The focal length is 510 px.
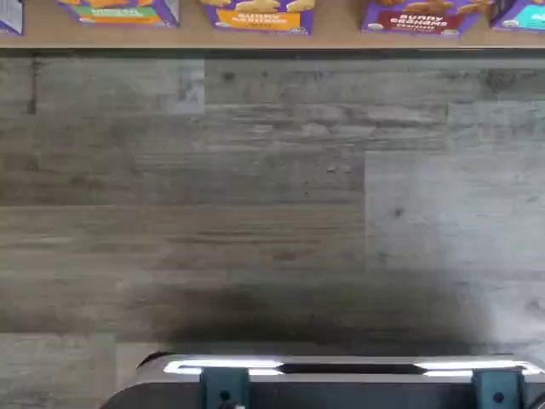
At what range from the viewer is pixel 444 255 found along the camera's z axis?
79.0 cm

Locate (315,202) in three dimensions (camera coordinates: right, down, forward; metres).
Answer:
(0.055, -0.018, 0.793)

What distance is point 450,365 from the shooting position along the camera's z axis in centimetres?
53.6

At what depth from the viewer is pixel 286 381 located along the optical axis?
49.1cm

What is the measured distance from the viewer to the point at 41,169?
0.804m

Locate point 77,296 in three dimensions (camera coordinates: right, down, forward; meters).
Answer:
(-0.316, 0.128, 0.804)

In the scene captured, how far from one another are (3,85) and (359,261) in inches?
24.27

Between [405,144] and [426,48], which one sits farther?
[405,144]

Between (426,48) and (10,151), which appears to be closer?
(426,48)

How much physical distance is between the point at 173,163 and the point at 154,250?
13.8 centimetres

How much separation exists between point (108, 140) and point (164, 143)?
0.287 feet

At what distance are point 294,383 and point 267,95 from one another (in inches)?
18.10

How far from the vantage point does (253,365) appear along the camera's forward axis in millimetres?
527

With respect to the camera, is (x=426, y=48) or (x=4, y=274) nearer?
(x=426, y=48)

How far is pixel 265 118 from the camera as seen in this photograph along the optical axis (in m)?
0.794

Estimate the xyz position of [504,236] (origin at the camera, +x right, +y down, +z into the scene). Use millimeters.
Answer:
(343, 34, 788)

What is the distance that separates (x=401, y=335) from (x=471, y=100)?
375mm

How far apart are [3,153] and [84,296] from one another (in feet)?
0.834

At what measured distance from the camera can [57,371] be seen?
2.646ft

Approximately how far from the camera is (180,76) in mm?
797

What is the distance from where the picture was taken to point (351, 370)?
20.99 inches
